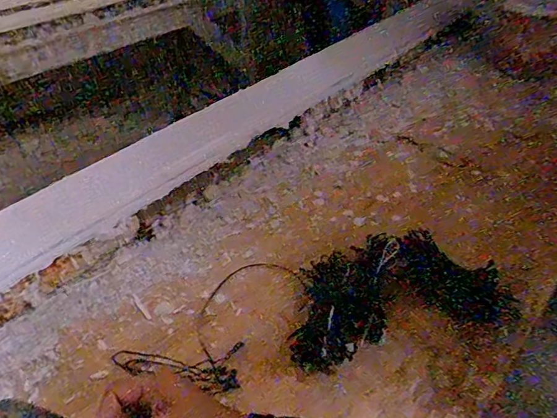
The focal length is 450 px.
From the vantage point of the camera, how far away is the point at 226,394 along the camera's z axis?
449mm

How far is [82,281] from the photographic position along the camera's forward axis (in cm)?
55.8

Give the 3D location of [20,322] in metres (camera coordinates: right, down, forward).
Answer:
(-0.299, 0.131, 0.519)

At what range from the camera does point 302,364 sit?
47.0 cm

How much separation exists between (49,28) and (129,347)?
1.104 m

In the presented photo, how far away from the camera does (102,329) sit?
0.512 metres

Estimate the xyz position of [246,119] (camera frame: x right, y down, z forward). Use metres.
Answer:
(-0.056, -0.156, 0.785)

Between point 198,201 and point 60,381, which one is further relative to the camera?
point 198,201

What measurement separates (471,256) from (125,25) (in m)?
1.233

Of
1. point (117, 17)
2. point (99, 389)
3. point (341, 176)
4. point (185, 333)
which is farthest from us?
point (117, 17)

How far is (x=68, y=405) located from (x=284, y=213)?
36.4 centimetres

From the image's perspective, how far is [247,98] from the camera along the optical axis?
79.1 cm

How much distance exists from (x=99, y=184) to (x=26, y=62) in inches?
29.88

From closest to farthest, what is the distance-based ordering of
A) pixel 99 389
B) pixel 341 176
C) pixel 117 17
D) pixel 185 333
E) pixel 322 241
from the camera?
1. pixel 99 389
2. pixel 185 333
3. pixel 322 241
4. pixel 341 176
5. pixel 117 17

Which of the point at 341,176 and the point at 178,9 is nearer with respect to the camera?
the point at 341,176

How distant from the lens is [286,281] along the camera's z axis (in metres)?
0.560

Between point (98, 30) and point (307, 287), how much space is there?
3.854ft

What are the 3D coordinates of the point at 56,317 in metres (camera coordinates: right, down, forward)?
(-0.260, 0.127, 0.524)

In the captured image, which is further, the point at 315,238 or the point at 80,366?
the point at 315,238

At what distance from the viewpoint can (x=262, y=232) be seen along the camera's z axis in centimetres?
64.0

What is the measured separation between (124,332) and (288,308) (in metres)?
0.189

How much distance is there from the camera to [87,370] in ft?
1.559

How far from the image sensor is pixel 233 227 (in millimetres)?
646
